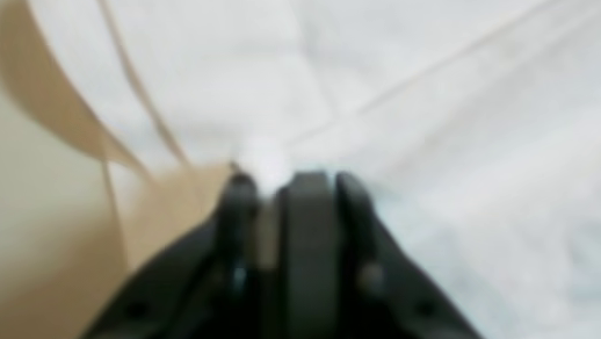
depth of pixel (552, 298): 5.0 inches
depth to pixel (302, 6): 5.6 inches
real distance pixel (160, 326) to pixel (156, 72): 3.0 inches
